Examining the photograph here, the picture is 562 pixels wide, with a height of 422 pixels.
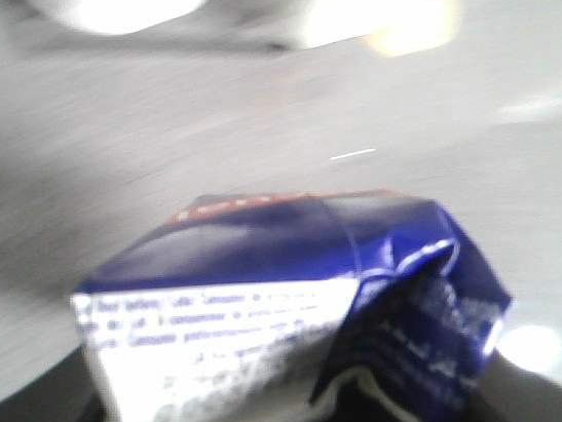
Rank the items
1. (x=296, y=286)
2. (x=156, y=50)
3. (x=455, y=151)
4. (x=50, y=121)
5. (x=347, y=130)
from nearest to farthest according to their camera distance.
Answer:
1. (x=296, y=286)
2. (x=50, y=121)
3. (x=156, y=50)
4. (x=347, y=130)
5. (x=455, y=151)

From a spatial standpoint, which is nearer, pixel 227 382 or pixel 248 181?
pixel 227 382

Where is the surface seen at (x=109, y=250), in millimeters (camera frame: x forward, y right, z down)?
(354, -118, 27)

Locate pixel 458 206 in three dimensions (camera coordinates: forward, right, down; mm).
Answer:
(548, 193, -5)

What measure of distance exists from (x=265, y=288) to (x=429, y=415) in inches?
1.17

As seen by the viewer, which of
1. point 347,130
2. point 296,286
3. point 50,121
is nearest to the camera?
point 296,286

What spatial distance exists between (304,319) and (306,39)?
0.376m

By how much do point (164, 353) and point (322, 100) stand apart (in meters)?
0.451

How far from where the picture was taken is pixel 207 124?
16.93 inches

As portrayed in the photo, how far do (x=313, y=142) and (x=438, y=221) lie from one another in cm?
41.1

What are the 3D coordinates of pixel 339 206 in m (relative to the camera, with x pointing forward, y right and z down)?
(0.078, 0.009, -0.001)

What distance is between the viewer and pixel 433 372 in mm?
69

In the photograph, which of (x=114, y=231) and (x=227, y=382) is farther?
(x=114, y=231)

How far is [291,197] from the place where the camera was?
0.276ft

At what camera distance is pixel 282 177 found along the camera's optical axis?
455mm

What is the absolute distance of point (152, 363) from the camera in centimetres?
6.2

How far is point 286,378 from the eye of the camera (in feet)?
0.234

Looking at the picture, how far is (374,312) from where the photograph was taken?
0.071 meters

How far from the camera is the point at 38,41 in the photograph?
354 mm

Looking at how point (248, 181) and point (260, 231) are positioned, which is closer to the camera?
point (260, 231)

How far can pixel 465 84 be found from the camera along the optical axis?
23.26 inches

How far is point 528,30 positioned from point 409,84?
0.787ft
